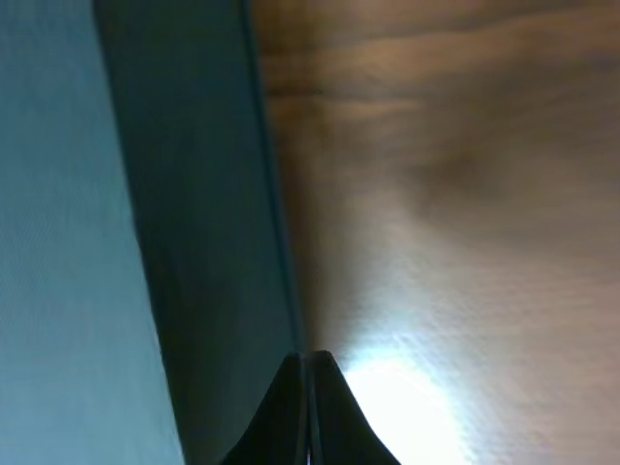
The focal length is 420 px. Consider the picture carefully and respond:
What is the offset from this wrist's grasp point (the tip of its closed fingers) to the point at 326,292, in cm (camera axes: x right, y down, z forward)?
(0.8, -1.2, 6.3)

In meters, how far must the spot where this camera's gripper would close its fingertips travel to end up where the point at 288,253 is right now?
0.067

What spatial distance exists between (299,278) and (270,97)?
68mm

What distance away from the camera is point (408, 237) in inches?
5.74

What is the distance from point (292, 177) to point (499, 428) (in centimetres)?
11.4

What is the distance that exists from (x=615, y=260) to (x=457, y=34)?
85mm

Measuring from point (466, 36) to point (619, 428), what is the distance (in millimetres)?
134

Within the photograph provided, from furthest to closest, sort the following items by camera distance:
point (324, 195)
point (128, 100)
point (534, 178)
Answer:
point (324, 195) → point (534, 178) → point (128, 100)

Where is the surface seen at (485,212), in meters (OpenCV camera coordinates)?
(0.057, -0.007, 0.138)

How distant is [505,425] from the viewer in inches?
5.72

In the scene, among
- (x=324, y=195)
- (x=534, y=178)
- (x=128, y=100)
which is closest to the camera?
(x=128, y=100)

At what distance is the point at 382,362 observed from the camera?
15.5 centimetres

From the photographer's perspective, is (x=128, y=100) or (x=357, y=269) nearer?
(x=128, y=100)

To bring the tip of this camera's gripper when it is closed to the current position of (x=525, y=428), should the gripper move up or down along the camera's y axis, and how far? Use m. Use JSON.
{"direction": "down", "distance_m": 0.032}

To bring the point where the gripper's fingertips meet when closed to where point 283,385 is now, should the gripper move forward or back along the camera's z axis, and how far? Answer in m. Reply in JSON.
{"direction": "back", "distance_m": 0.019}

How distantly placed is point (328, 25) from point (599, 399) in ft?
0.501

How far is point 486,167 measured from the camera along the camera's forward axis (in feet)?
0.445

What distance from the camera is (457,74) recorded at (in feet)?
0.440

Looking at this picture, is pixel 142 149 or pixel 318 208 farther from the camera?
pixel 318 208

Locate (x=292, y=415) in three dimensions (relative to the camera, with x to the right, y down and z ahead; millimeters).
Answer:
(-3, 29, 66)

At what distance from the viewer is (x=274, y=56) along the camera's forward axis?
5.92 inches

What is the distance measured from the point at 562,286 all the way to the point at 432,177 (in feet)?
0.176

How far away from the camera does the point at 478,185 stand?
13.7 cm

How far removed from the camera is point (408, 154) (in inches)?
5.59

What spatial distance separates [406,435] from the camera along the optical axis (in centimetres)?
15.6

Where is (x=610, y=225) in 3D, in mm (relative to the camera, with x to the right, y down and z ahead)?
(91, -2, 128)
